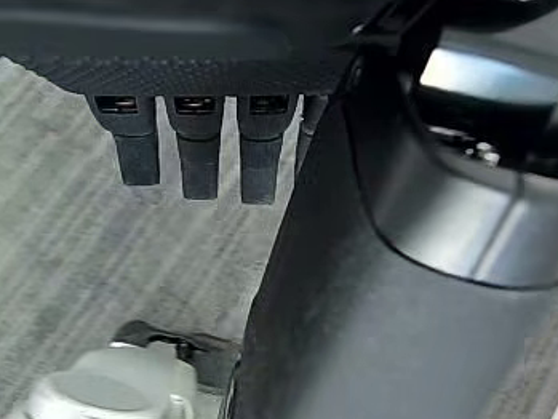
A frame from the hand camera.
camera range to the surface at (154,290) (cm) = 57
camera depth of the surface at (79,235) (cm) = 55
range the surface at (323,195) to the surface at (154,290) (cm) = 54
camera depth of the surface at (323,195) (cm) = 6
